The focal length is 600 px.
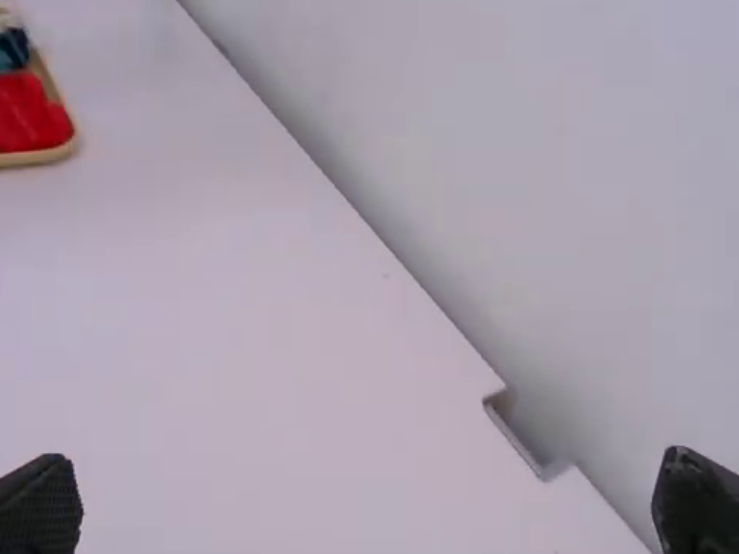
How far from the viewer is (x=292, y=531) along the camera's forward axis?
31.1 centimetres

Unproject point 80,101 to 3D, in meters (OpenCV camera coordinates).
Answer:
(-0.264, -0.160, 0.537)

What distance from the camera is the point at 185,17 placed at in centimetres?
72.8

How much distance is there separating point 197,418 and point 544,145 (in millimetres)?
275

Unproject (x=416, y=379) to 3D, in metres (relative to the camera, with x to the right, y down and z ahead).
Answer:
(0.032, 0.070, 0.411)

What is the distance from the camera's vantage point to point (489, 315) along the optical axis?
46.0 cm

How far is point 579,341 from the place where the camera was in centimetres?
39.9

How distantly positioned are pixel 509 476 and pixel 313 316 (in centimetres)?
16.7

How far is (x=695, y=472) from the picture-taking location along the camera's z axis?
85 mm

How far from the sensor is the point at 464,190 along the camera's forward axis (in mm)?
456

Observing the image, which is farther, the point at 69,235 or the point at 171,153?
the point at 171,153

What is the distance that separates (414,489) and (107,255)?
25.7cm

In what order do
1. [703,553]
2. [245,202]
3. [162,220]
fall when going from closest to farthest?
[703,553] → [162,220] → [245,202]

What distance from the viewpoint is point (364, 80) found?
0.53 metres

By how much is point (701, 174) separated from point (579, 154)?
0.248 ft

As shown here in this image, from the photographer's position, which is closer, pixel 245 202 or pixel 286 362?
pixel 286 362

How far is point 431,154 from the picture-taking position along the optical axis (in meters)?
0.48

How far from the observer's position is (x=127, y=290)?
1.296 feet

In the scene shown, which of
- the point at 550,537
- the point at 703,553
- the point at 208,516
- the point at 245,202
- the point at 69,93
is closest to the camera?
the point at 703,553

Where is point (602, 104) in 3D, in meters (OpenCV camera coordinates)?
(0.137, -0.102, 0.352)

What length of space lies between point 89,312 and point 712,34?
384 millimetres

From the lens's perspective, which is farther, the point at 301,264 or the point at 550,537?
the point at 301,264

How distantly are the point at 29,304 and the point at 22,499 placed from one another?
329mm
